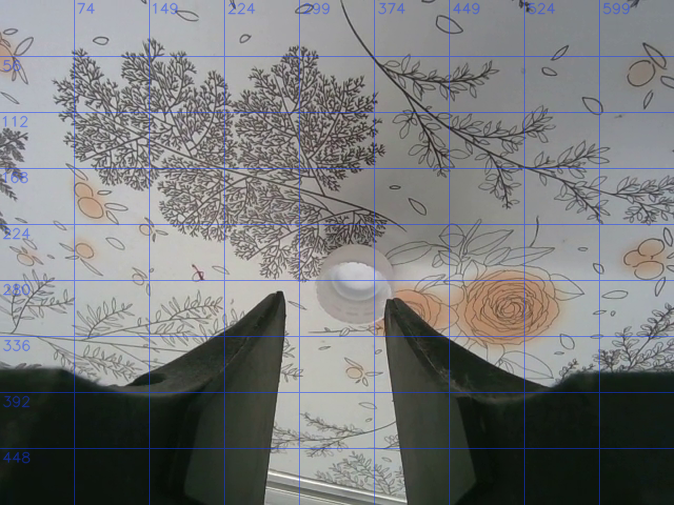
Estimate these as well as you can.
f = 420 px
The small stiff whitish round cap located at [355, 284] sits 166 mm from the camera.
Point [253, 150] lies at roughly 151 mm from the camera.
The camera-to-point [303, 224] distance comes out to 163 mm.
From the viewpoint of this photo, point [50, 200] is 175 mm away.
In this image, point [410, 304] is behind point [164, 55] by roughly 37 mm.
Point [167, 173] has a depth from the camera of 161 mm.
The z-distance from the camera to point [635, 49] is 119 mm.
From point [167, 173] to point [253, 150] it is 38 mm.
